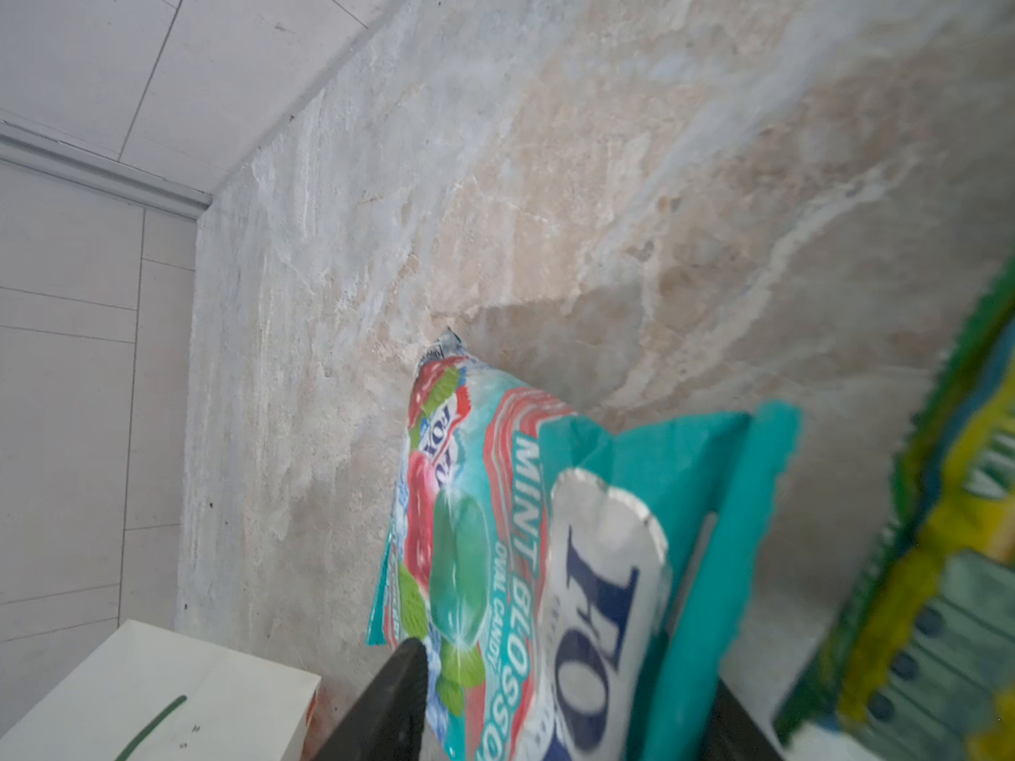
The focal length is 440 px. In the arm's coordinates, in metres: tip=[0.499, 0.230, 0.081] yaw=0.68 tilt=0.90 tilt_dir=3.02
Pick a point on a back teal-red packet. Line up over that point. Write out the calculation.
Back teal-red packet: pixel (481, 533)
Going straight down, the gripper lands at: (542, 662)
Offset right in the picture ~ -0.029 m
Offset up in the picture ~ 0.022 m
Picture right, in the arm's axes = (cos(yaw), sin(yaw)) = (cos(0.68), sin(0.68)) = (0.778, 0.629)
Picture up, in the arm's axes = (-sin(yaw), cos(yaw)) = (-0.629, 0.778)
Move = offset right * picture right + offset up * picture up = -0.029 * (0.778, 0.629) + 0.022 * (-0.629, 0.778) = (-0.036, -0.001) m
Goal = tip + move = (0.499, 0.230) + (-0.036, -0.001) = (0.463, 0.229) m
Length of the move = sqrt((-0.036)**2 + (-0.001)**2) = 0.036 m
Lined up already (within 0.02 m)? 0.036 >= 0.02, so no
